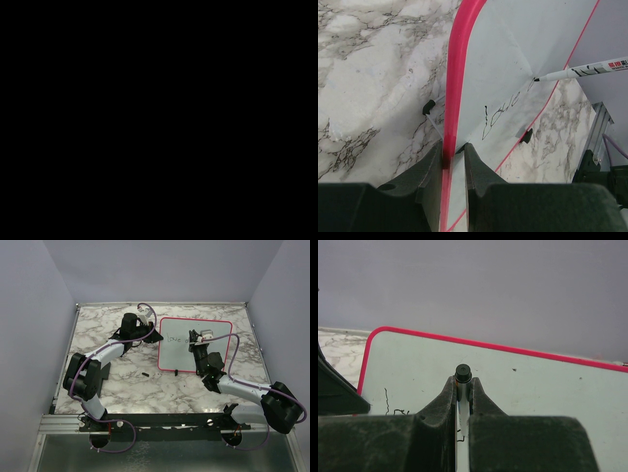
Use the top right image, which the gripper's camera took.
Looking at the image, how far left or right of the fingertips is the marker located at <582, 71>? That's 113 mm right.
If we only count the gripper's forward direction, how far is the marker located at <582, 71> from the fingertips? 73 mm ahead.
